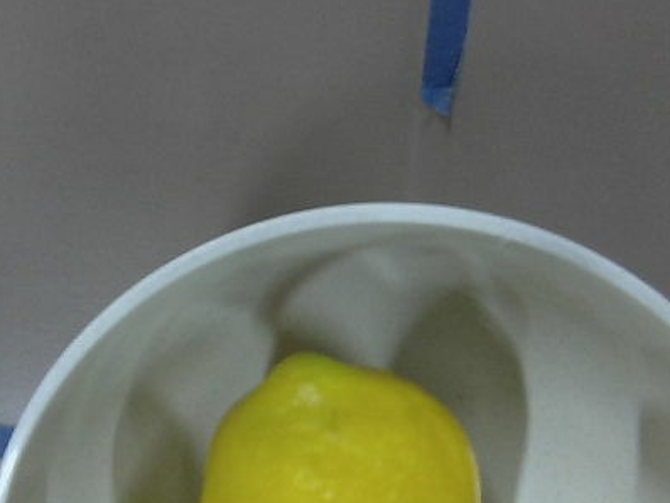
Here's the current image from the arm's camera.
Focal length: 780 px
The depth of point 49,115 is 0.206 metres.
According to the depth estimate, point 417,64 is 0.203 metres from the camera.
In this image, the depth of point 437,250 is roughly 0.203 metres.
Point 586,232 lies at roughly 0.205 metres from the camera.
